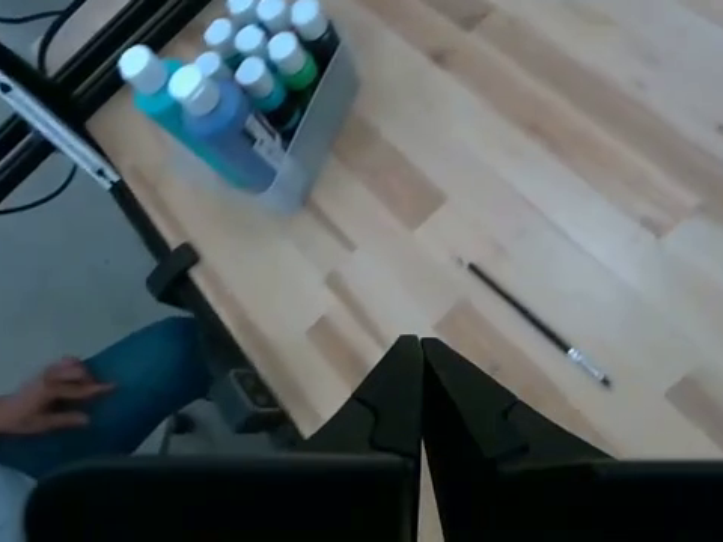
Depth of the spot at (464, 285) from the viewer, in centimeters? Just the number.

40.9

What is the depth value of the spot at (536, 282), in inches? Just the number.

15.4

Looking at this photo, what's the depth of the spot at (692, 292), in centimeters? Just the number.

35.5

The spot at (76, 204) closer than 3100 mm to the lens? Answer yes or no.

yes

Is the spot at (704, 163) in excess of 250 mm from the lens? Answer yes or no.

yes

